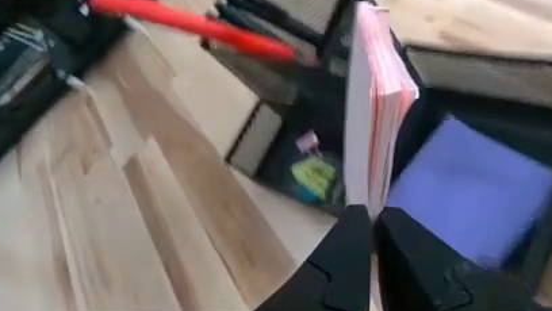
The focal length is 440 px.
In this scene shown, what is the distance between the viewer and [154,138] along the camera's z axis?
0.448 metres

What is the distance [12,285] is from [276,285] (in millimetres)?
316

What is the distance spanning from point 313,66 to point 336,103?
36 millimetres

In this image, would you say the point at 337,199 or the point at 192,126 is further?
the point at 192,126

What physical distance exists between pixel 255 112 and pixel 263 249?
9.7 cm

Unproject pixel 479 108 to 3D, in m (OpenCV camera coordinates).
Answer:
(0.123, -0.028, 0.249)

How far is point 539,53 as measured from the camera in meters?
0.250

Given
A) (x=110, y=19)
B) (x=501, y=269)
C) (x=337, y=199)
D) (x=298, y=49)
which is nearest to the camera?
(x=501, y=269)

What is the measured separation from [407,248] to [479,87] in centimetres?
19.5

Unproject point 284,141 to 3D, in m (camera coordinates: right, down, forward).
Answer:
(0.008, -0.011, 0.335)

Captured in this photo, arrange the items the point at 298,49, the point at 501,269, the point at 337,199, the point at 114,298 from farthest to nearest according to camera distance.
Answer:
the point at 114,298, the point at 337,199, the point at 298,49, the point at 501,269

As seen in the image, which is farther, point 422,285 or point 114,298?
point 114,298

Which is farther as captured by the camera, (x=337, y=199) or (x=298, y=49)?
(x=337, y=199)

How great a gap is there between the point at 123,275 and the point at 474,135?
0.969 ft

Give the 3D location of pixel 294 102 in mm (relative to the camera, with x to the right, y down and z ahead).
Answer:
(13, -36, 299)

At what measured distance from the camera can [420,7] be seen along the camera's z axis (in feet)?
1.068

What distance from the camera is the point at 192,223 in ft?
1.183

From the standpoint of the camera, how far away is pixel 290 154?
0.325 metres

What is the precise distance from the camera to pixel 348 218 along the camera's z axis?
9.4 cm

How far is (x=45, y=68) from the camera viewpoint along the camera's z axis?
2.082 feet

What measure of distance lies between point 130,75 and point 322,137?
1.046 feet

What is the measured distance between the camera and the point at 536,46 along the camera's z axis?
10.00 inches

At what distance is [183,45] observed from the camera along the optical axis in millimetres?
505
